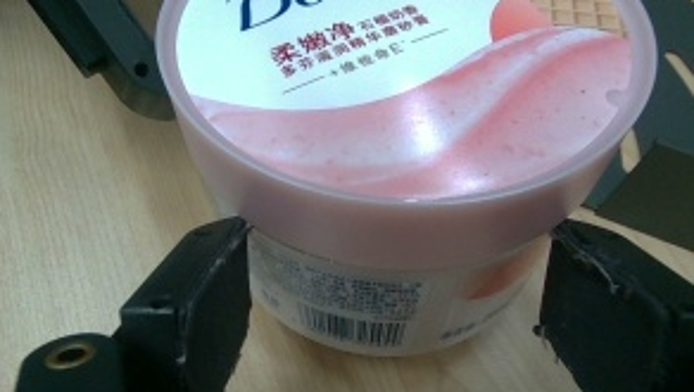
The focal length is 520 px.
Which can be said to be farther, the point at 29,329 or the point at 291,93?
the point at 29,329

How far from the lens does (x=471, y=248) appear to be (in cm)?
7.6

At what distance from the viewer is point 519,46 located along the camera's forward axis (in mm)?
84

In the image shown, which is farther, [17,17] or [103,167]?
[17,17]

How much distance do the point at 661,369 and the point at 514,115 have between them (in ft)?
0.130

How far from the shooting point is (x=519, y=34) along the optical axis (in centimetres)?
8.6

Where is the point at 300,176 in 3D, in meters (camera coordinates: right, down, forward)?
(-0.006, -0.002, 0.070)

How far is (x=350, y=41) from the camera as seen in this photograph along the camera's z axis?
85 millimetres

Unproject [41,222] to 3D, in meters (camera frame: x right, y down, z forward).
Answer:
(-0.102, 0.009, 0.171)

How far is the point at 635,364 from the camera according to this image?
0.070 meters

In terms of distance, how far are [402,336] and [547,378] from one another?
0.077m

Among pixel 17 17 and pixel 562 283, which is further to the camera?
pixel 17 17

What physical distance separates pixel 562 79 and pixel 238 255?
57 mm

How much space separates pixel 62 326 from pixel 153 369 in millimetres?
110

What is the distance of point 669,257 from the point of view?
177 millimetres

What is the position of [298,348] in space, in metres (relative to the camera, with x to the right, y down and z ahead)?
(-0.015, 0.046, 0.152)

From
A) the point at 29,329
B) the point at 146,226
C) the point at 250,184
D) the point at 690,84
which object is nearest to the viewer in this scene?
the point at 250,184

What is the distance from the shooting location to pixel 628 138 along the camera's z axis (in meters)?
0.206

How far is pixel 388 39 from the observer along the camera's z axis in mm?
85

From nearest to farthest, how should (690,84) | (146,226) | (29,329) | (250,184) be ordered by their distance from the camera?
(250,184), (29,329), (146,226), (690,84)

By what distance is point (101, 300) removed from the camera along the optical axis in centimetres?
15.7

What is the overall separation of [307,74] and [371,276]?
1.30 inches

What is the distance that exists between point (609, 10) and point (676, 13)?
0.207m
